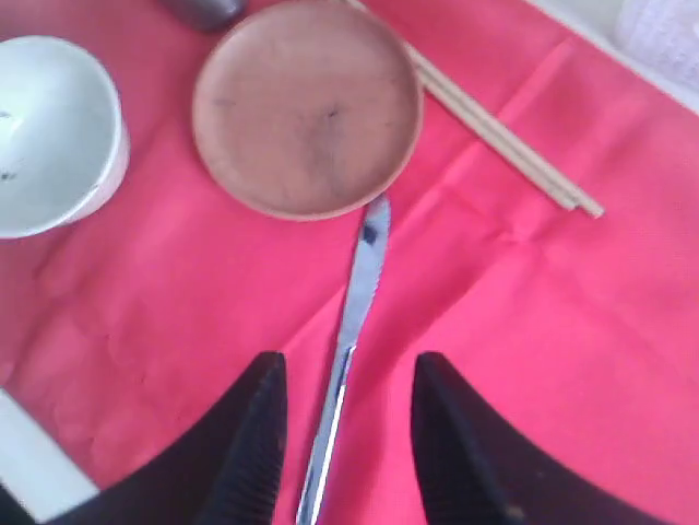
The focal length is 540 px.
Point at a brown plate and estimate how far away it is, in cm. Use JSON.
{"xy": [309, 93], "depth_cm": 35.2}
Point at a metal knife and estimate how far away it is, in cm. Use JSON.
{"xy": [369, 254], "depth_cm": 33.0}
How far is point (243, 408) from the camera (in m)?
0.090
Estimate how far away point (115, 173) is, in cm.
32.8
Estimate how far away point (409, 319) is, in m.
0.317
